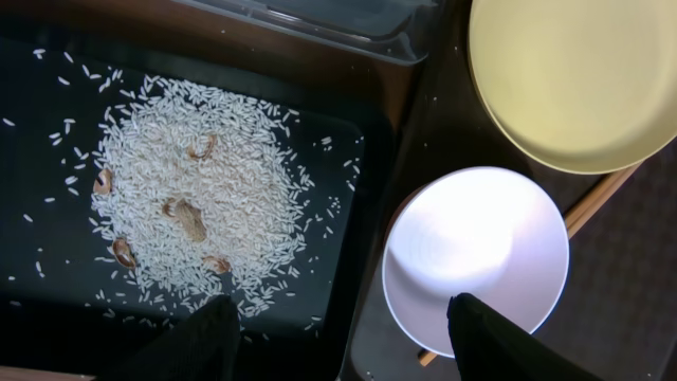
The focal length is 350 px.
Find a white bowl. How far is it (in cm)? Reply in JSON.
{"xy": [478, 241], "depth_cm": 25.1}
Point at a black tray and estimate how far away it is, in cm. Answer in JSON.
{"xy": [59, 338], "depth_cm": 22.0}
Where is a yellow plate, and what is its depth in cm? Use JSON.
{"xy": [574, 57], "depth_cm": 24.3}
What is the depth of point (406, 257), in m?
0.246
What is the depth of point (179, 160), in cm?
21.9
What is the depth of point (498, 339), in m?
0.067
